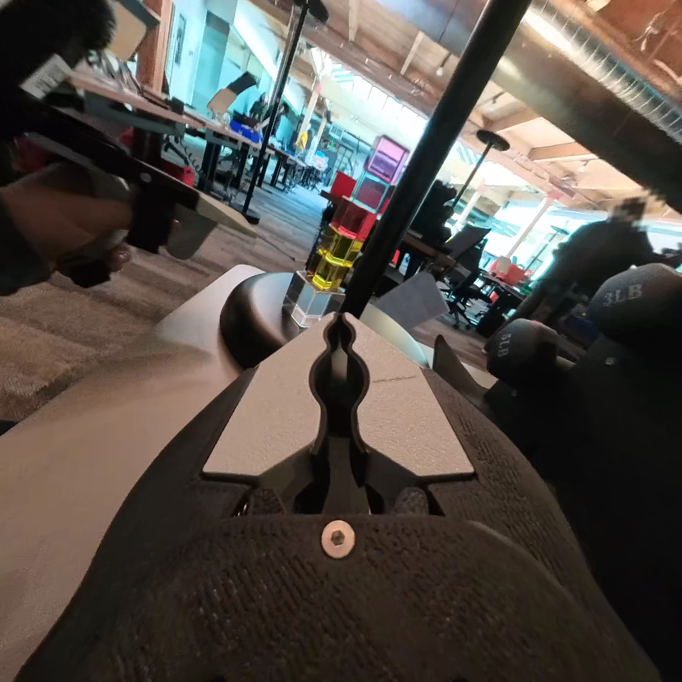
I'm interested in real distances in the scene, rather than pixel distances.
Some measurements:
As the crow flies, point x=618, y=474 to point x=69, y=495 is 354 mm.
As the crow flies, point x=92, y=477 to point x=284, y=378 is 118 mm.
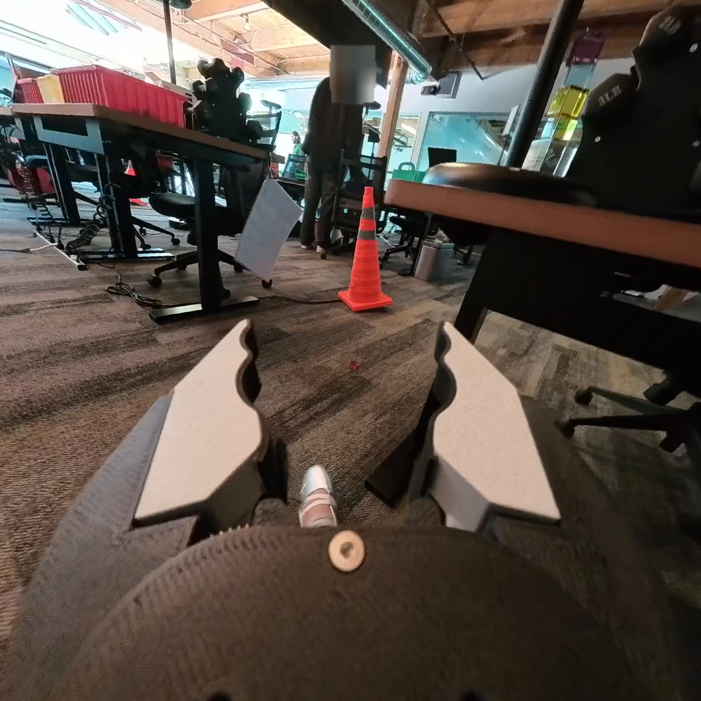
As the crow flies, point x=365, y=467 to point x=19, y=461 is 824 mm.
As the crow flies, point x=450, y=292 to point x=246, y=226 is 2059 mm.
